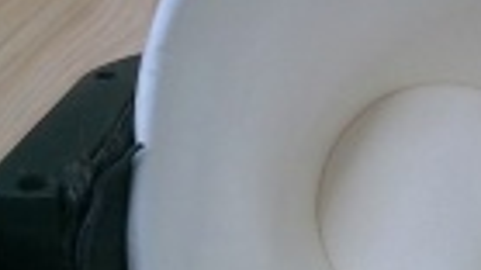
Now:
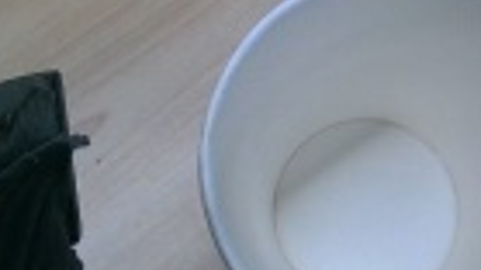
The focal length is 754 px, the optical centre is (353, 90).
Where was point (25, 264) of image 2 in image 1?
on the gripper
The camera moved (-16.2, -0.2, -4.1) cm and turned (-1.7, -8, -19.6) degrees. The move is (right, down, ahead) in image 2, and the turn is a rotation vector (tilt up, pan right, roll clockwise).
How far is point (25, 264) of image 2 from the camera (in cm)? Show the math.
Same point in image 1: it moves with the camera, so can't triangulate
Depth ≈ 7.9 cm
